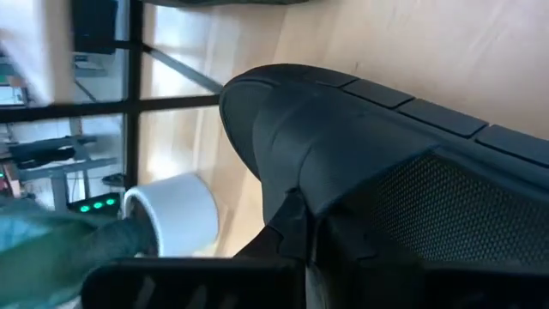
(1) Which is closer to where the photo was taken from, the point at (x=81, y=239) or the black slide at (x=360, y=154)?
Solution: the black slide at (x=360, y=154)
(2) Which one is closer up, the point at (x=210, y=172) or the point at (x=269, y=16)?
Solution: the point at (x=269, y=16)
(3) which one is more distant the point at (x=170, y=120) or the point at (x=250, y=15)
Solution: the point at (x=170, y=120)
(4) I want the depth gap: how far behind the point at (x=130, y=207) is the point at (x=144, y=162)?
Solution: 5.3 inches
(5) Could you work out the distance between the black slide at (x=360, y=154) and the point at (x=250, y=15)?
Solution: 8.0 inches
